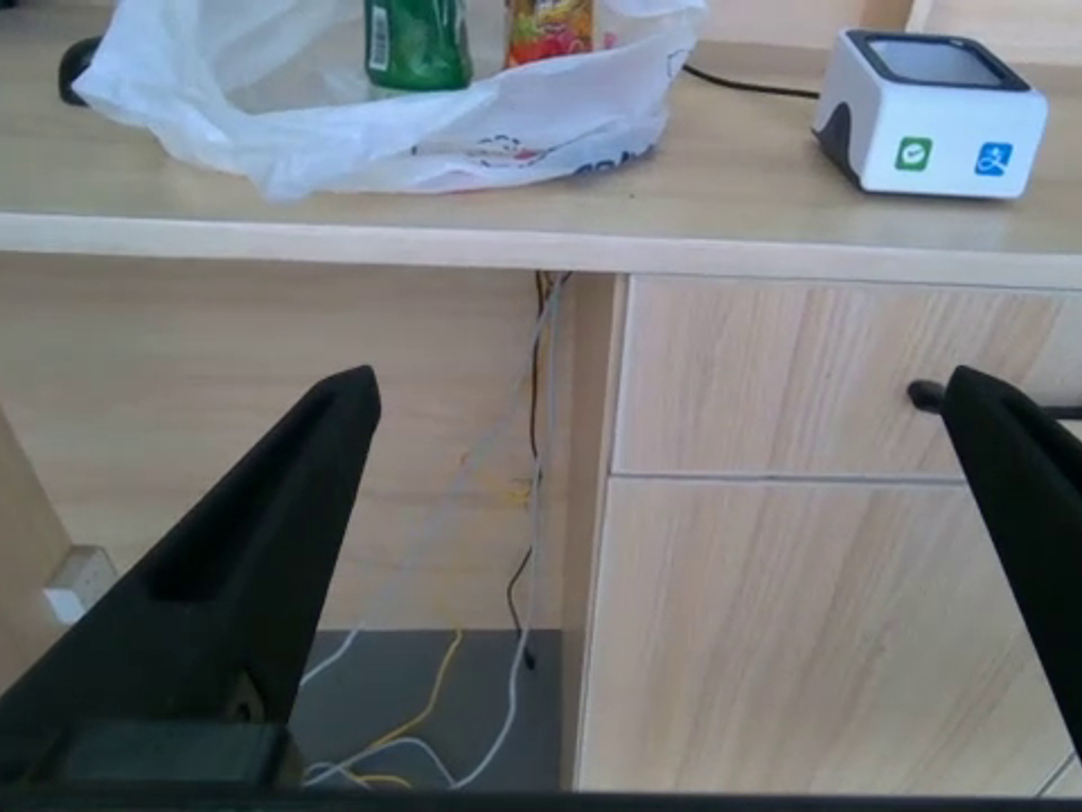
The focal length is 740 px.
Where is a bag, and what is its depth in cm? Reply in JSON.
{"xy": [343, 136], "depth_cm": 30.1}
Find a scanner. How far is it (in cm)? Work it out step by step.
Location: (934, 113)
Edges: (816, 106), (1047, 125)
Size in pixels = √((1047 - 816)² + (125 - 106)²) = 232 px
Physical size ≈ 13.2 cm
Distance = focal length · physical size / size in pixels = 740 · 13.2 / 232 = 42.1 cm
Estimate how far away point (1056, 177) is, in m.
0.449
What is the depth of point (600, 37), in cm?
50.0
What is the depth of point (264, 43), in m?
0.465
